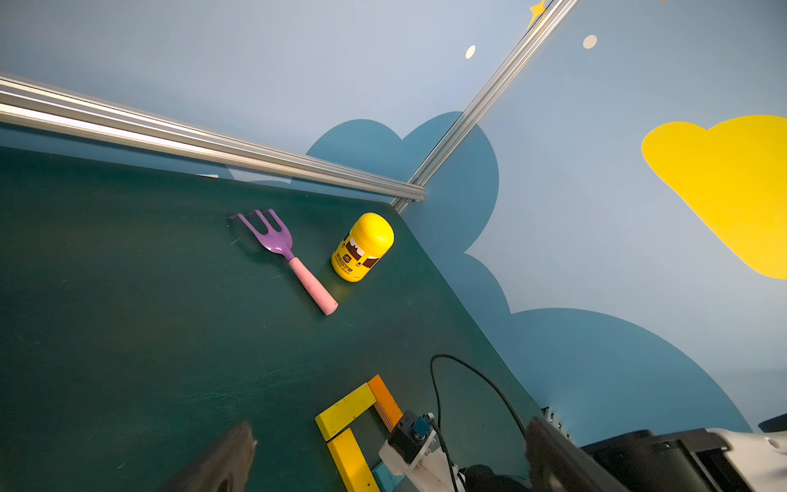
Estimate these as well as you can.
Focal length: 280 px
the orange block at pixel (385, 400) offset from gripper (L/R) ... 0.6 cm to the left
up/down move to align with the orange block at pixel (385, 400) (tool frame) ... 25.0 cm down
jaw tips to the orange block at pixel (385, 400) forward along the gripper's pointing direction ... 20.3 cm
